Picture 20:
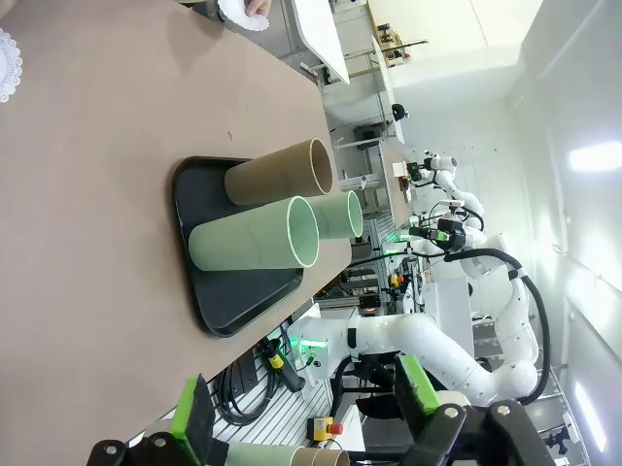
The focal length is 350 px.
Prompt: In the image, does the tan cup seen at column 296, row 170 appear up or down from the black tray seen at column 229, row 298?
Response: Up.

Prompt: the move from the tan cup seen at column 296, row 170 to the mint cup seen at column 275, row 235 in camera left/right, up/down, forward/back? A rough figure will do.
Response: Left: 2 cm; down: 9 cm; back: 9 cm.

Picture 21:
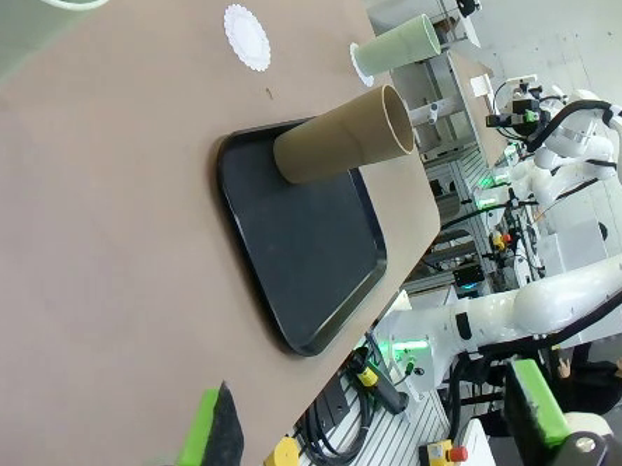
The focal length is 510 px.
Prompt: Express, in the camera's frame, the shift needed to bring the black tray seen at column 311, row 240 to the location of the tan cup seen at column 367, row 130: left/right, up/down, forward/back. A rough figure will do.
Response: Right: 7 cm; up: 13 cm; back: 9 cm.

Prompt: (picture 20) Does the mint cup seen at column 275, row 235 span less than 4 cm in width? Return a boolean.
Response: False

